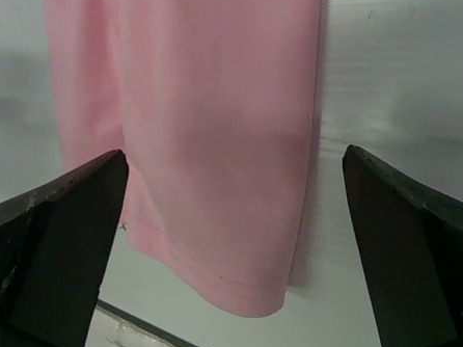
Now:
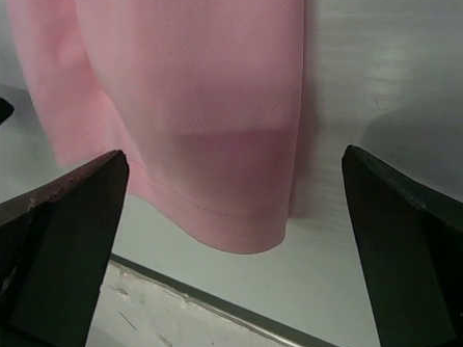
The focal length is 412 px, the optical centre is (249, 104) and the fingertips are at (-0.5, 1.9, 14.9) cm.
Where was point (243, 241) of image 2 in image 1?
[251, 306]
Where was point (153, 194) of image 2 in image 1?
[171, 259]
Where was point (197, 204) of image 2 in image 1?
[211, 270]
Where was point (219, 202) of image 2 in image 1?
[232, 272]
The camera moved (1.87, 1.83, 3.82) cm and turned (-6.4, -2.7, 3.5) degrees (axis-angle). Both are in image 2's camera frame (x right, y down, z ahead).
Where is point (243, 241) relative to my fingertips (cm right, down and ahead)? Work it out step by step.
Same point in image 1: (251, 306)
Lens distortion: small
Corrected for the turn = (251, 306) rotated by (6.4, 2.7, -3.5) degrees = (280, 251)
Disparity in x = 280 - 243 = 37 px
Pixels from centre = 280 - 249 = 31 px
Depth = (focal length * move right - pixels from centre * move ahead) / disparity = (412 * 1.87 - 31 * 3.82) / 37 = (770.44 - 118.42) / 37 = 652.02 / 37 = 17.6 cm
Right of the camera = (x - centre x) * depth / focal length = (243 - 249) * 17.6 / 412 = -0.3 cm
Down from the camera = (y - centre y) * depth / focal length = (241 - 104) * 17.6 / 412 = 5.9 cm
Offset = (right, down, depth) - fingertips = (-0.3, 5.9, 17.6) - (-0.5, 1.9, 14.9) = (0.2, 4.0, 2.7) cm
Is that point where the fingertips would close? no
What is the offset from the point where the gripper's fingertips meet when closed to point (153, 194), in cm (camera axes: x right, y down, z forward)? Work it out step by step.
Same point in image 1: (171, 259)
Lens distortion: small
Corrected for the turn = (171, 259) rotated by (6.4, 2.7, -3.5) degrees = (201, 211)
Disparity in x = 201 - 153 = 48 px
Pixels from centre = 201 - 249 = -48 px
Depth = (focal length * move right - pixels from centre * move ahead) / disparity = (412 * 1.87 - (-48) * 3.82) / 48 = (770.44 - (-183.36)) / 48 = 953.8 / 48 = 19.9 cm
Right of the camera = (x - centre x) * depth / focal length = (153 - 249) * 19.9 / 412 = -4.6 cm
Down from the camera = (y - centre y) * depth / focal length = (194 - 104) * 19.9 / 412 = 4.3 cm
Offset = (right, down, depth) - fingertips = (-4.6, 4.3, 19.9) - (-0.5, 1.9, 14.9) = (-4.1, 2.4, 5.0) cm
Is that point where the fingertips would close? no
